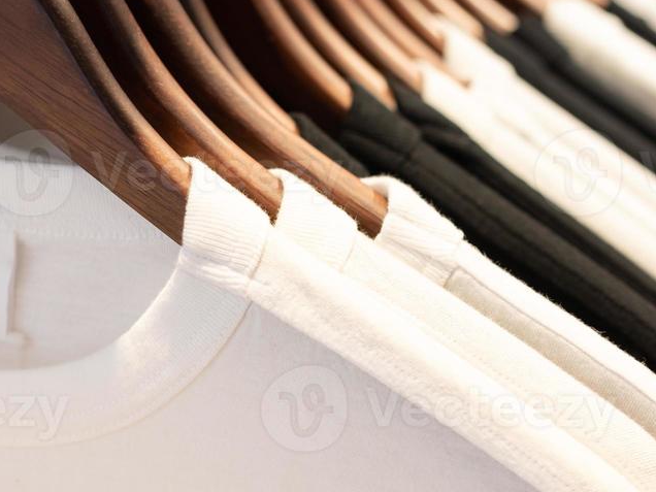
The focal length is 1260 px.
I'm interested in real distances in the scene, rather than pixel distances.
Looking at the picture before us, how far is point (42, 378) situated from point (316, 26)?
0.88 ft

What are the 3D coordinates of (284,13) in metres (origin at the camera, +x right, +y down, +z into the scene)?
(-0.02, -0.13, 0.71)

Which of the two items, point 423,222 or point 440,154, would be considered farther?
point 440,154

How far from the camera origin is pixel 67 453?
599 millimetres

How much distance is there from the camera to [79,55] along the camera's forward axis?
1.81 ft

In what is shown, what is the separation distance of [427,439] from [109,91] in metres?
0.21

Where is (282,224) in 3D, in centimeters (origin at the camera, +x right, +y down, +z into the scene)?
(-2, -1, 54)

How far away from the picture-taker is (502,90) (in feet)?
2.52

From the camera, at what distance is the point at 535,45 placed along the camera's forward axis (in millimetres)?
853

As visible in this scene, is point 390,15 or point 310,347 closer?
point 310,347

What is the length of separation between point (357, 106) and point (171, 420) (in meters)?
0.20

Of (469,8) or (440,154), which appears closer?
(440,154)

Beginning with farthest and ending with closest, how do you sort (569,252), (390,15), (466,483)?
(390,15) → (569,252) → (466,483)

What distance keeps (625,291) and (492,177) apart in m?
0.10

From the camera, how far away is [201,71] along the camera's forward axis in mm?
618

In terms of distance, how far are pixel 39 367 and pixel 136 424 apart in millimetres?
65

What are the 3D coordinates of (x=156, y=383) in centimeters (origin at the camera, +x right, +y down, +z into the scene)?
(-8, 6, 57)

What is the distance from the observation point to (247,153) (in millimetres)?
611

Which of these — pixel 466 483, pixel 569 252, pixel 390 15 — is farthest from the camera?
pixel 390 15

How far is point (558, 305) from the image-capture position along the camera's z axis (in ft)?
2.02

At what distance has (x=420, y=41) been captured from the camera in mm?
805

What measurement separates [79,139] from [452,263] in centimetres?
17

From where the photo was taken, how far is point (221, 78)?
2.02 feet
